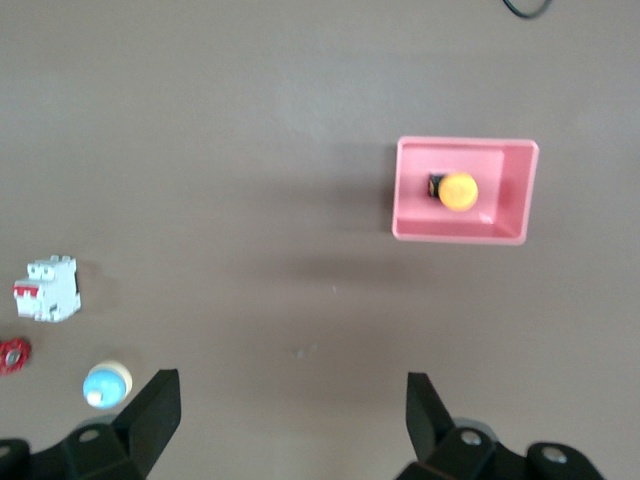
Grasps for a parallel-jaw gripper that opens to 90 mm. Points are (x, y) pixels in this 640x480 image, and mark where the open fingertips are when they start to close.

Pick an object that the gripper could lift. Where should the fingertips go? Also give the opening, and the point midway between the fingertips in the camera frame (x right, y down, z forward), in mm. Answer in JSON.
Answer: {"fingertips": [[440, 213], [463, 163]], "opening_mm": 60, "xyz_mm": [144, -59, 431]}

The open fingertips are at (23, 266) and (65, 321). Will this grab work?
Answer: Yes

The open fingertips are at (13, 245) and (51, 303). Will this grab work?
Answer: No

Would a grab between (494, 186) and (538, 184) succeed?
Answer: Yes

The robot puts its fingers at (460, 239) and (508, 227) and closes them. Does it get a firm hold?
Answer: No

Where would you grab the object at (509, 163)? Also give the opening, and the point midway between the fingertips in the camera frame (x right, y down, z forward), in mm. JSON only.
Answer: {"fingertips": [[450, 243], [453, 220]], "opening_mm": 29, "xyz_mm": [156, -11, 467]}

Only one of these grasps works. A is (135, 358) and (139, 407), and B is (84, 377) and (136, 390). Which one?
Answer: B

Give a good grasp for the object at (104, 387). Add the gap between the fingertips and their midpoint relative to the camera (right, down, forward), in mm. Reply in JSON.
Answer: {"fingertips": [[88, 362], [131, 399]], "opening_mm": 84, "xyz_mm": [-318, 209, 574]}

